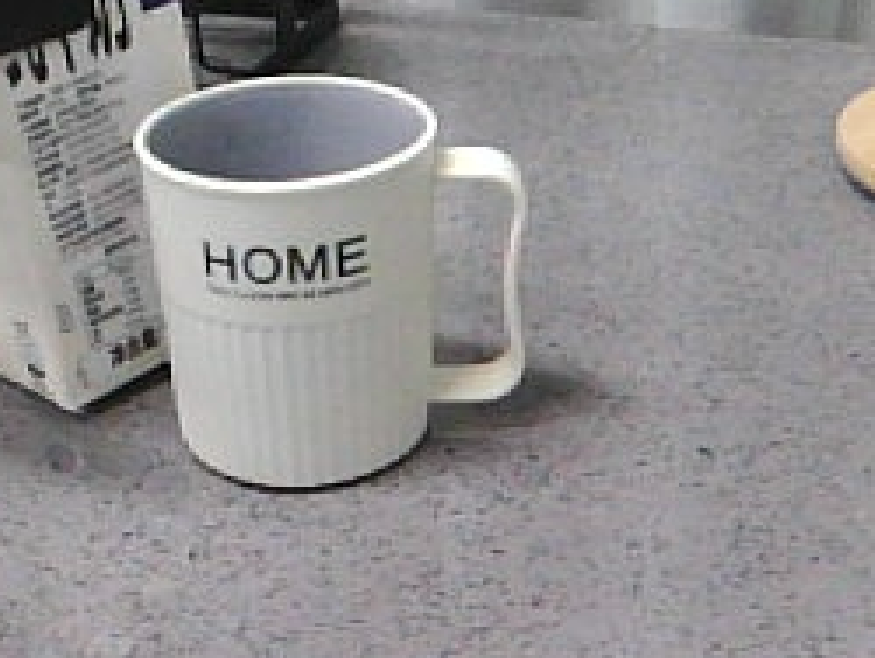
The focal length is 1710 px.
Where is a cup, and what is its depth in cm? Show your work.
Location: (309, 397)
Endpoints: (316, 77), (377, 471)
Apparent size = √((377 − 316)² + (471 − 77)²) = 399 px
Physical size ≈ 11.1 cm
Depth = focal length × physical size ÷ apparent size = 1710 × 11.1 ÷ 399 = 47.6 cm
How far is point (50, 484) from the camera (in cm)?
49.2
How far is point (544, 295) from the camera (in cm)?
56.9
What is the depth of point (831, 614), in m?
0.415
